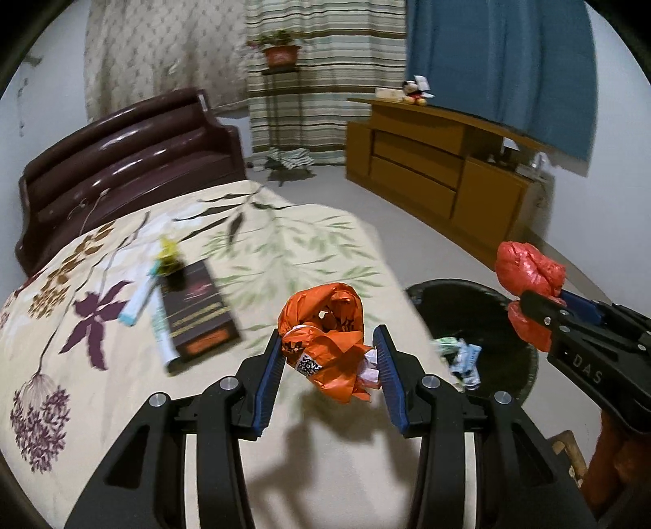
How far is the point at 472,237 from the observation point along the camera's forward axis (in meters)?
1.14

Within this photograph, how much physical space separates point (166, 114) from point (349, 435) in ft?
7.85

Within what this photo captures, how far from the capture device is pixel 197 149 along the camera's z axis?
168.0 centimetres

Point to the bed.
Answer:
(101, 326)

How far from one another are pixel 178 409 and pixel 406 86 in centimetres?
170.1

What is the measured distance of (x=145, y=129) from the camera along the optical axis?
1.35 m

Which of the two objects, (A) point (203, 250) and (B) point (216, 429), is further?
(A) point (203, 250)

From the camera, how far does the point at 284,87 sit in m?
1.59

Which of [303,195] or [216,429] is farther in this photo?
[303,195]

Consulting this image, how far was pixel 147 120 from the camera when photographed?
1.35 m

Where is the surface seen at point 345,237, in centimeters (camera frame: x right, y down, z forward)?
(1.8, -4.0, 27.3)

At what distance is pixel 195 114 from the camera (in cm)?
160.2

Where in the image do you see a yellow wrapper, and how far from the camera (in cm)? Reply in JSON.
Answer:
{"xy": [169, 254], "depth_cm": 18.5}

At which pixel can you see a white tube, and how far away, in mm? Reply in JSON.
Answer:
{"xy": [162, 338], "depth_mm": 161}

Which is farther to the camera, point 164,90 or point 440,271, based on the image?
point 164,90

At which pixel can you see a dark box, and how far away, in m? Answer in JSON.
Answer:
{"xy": [195, 313], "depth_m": 0.171}

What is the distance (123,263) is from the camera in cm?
24.7

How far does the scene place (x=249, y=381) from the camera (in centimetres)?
7.8

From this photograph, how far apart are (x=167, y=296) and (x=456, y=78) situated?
6.296 feet

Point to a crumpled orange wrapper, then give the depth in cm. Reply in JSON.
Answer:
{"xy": [326, 344], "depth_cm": 9.9}

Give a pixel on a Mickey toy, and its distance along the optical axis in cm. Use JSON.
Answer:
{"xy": [415, 92], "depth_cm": 117.3}

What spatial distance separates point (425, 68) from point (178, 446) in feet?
6.80

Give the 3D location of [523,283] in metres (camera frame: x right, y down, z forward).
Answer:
(0.143, 0.007, 0.143)
